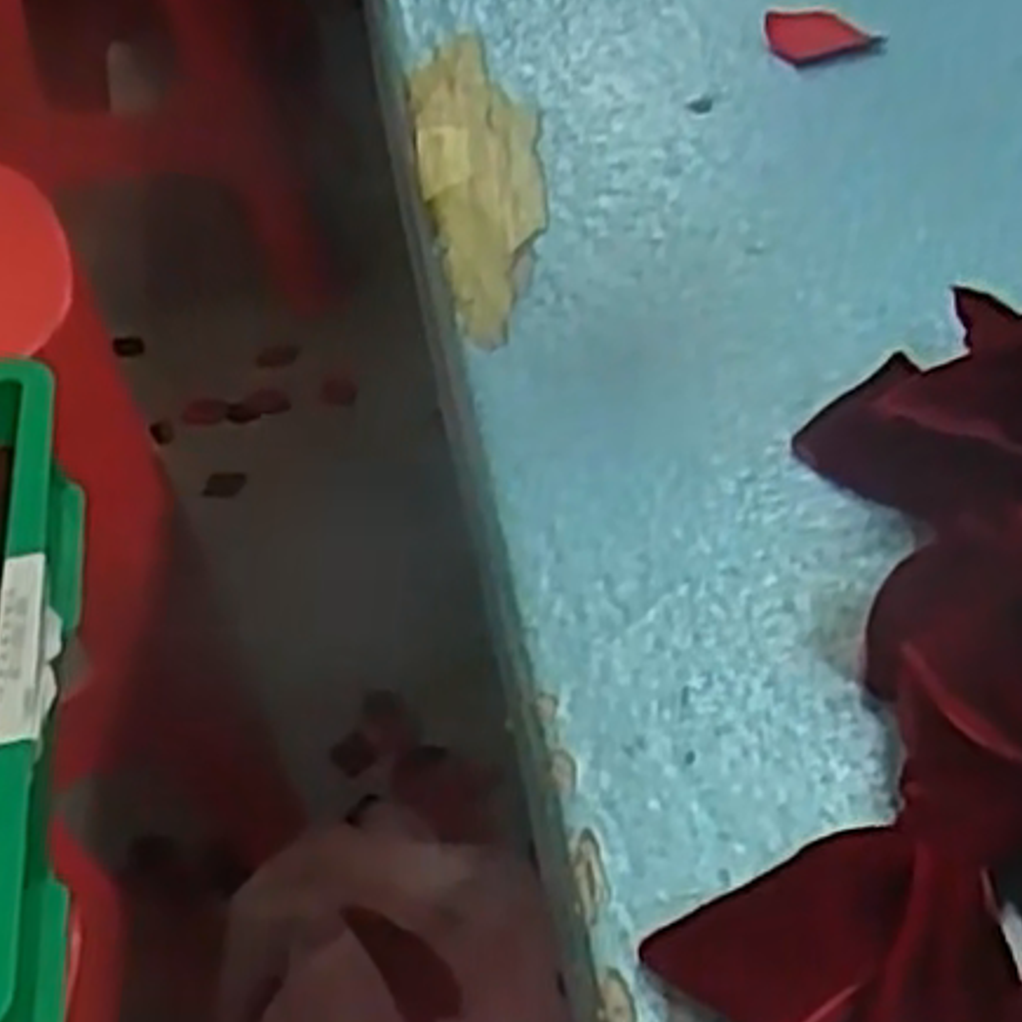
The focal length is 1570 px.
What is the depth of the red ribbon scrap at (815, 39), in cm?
56.8
